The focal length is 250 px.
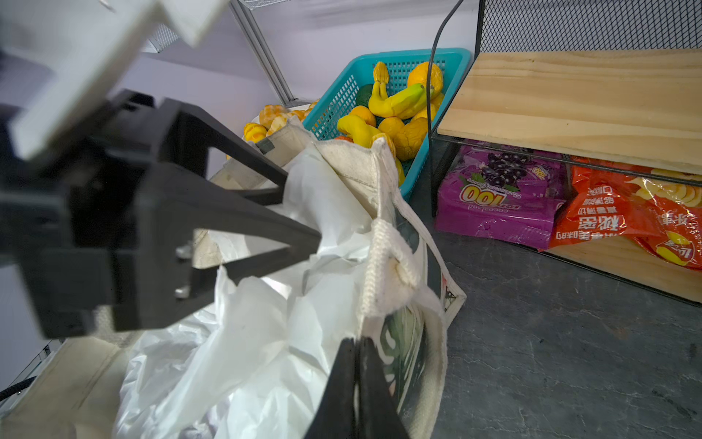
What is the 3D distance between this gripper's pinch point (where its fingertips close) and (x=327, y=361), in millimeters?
18

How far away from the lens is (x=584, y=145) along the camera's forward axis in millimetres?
214

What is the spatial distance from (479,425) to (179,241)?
330 mm

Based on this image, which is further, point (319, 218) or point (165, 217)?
point (319, 218)

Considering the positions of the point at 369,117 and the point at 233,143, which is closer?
the point at 233,143

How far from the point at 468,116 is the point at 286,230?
0.247m

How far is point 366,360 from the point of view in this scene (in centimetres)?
7.8

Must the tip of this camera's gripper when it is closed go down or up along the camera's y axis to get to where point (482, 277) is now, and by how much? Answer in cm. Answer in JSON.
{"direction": "down", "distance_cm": 3.4}

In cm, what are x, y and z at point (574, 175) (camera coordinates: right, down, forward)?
(25.0, -3.9, 28.0)

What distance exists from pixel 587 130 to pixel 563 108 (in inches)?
1.33

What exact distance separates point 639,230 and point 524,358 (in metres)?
0.176

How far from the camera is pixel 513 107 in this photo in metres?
0.264

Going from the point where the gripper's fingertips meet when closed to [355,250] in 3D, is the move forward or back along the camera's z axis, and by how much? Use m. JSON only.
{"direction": "forward", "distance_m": 0.039}

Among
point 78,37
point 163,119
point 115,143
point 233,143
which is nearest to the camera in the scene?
point 78,37

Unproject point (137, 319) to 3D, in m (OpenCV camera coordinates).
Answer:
(-0.089, 0.041, 0.100)

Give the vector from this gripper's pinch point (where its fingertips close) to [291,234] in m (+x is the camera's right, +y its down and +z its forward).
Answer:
(-0.031, -0.040, 0.030)

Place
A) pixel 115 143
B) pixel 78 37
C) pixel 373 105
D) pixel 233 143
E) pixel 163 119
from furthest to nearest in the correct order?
pixel 373 105 → pixel 233 143 → pixel 163 119 → pixel 115 143 → pixel 78 37

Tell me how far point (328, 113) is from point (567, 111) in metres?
0.412

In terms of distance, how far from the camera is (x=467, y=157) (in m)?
0.360

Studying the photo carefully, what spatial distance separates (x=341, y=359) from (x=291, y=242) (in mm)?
63

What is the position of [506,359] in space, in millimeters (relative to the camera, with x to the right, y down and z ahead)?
(175, 160, 284)

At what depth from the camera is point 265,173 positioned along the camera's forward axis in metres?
0.165

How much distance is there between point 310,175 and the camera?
159 millimetres

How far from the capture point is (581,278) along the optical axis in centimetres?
30.4

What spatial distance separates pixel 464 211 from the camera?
1.054ft

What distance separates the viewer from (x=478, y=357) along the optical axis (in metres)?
0.293

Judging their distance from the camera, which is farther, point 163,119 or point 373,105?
point 373,105
